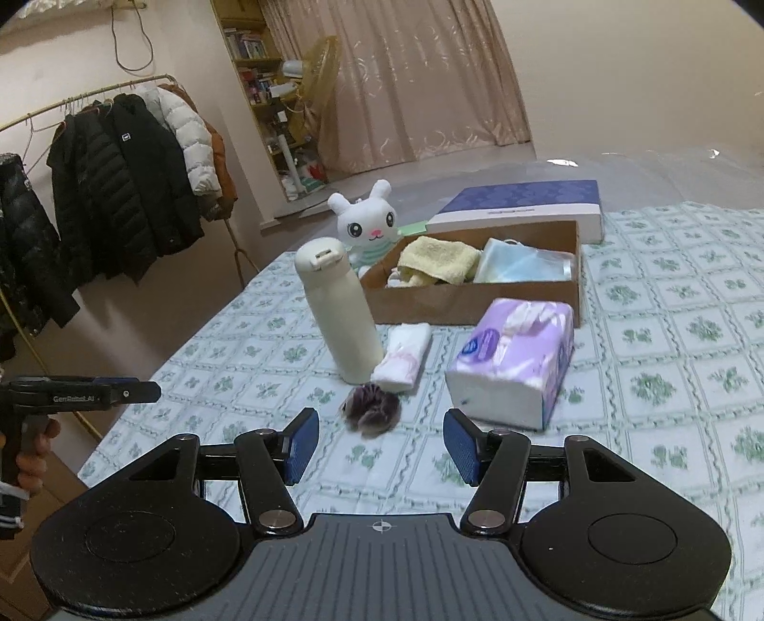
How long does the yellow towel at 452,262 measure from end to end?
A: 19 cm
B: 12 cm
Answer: B: 12 cm
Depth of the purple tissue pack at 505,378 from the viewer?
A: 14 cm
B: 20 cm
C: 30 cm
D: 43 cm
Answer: C: 30 cm
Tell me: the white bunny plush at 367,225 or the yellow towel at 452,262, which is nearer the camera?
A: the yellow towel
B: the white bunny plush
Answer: A: the yellow towel
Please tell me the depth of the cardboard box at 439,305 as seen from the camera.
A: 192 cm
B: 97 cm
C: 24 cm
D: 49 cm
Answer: D: 49 cm
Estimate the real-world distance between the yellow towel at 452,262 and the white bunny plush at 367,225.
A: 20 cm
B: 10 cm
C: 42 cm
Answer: A: 20 cm
